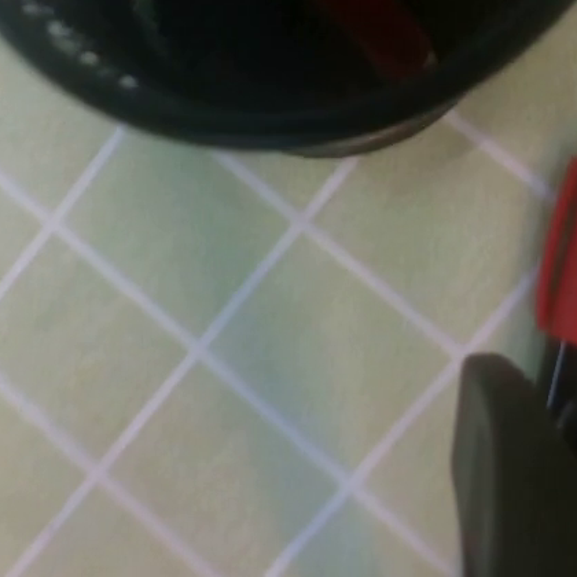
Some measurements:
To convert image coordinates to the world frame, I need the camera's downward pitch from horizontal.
Around 82°

